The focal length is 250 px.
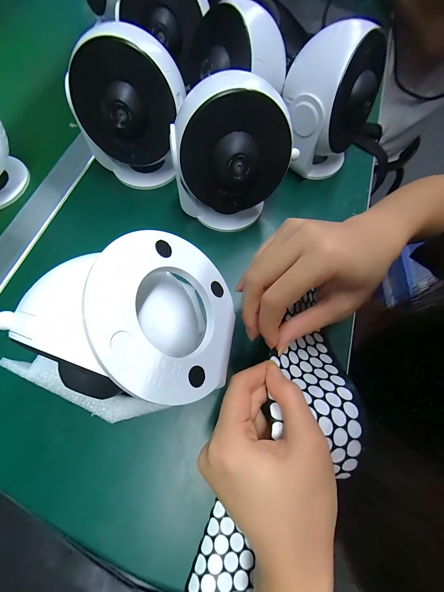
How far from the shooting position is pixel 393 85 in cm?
52.7

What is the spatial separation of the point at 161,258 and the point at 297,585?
0.540ft

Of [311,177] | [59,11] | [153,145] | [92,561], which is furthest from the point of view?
[59,11]

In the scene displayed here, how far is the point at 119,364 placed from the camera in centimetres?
9.5

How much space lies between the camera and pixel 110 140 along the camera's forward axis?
252mm

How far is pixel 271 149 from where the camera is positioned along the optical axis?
0.21m

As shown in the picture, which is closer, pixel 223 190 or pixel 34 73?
pixel 223 190

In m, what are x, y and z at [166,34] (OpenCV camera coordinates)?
(-0.061, -0.287, 0.271)

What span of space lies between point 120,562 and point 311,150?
0.41 meters

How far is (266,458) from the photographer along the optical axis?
0.12m

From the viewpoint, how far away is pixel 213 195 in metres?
0.24

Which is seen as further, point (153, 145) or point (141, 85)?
point (153, 145)

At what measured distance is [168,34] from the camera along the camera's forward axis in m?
0.27

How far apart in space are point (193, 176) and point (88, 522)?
0.972 feet

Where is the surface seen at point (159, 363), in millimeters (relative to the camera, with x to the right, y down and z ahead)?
(-27, 29, 107)

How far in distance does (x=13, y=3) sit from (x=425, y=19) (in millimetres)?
789

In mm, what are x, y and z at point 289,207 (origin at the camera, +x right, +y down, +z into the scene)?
(83, -109, 303)

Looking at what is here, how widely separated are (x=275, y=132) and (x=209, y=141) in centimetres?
5.4

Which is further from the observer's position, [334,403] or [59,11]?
[59,11]

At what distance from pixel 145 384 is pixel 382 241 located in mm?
171

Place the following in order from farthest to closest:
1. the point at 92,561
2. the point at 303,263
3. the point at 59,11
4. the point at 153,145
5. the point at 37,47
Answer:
the point at 37,47, the point at 59,11, the point at 153,145, the point at 92,561, the point at 303,263

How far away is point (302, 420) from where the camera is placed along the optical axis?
0.13m

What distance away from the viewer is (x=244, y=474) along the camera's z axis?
0.375ft
